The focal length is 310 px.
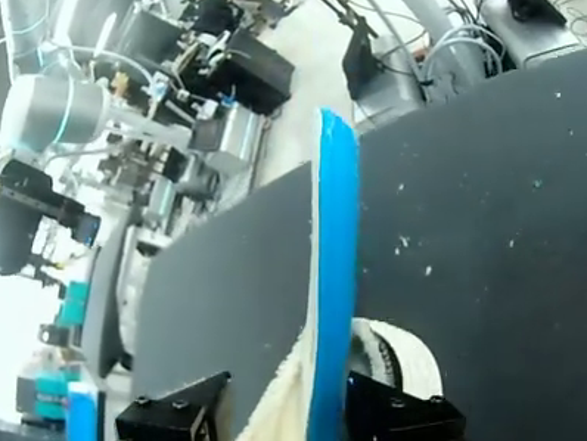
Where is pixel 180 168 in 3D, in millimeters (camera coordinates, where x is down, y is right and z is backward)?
(-418, -863, -2288)

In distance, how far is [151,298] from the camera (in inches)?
20.56

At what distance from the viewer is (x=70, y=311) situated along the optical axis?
213.3 centimetres

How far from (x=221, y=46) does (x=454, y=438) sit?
2.244 m

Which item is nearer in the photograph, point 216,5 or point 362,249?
point 362,249

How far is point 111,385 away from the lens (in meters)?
0.955

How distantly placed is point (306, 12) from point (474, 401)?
11.032ft

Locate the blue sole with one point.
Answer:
(332, 245)

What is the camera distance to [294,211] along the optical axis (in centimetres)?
27.6

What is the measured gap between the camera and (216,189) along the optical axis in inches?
86.42

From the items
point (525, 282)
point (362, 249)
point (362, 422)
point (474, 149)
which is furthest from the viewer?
point (362, 249)

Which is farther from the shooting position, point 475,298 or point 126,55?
point 126,55

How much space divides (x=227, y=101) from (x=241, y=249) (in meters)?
2.002

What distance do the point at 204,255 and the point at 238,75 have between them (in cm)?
184.3

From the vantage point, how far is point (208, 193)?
2.190m

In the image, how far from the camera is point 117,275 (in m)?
1.062

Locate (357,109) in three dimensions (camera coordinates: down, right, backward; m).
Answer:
(-0.361, 0.204, -0.951)

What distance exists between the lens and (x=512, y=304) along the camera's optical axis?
0.118 metres
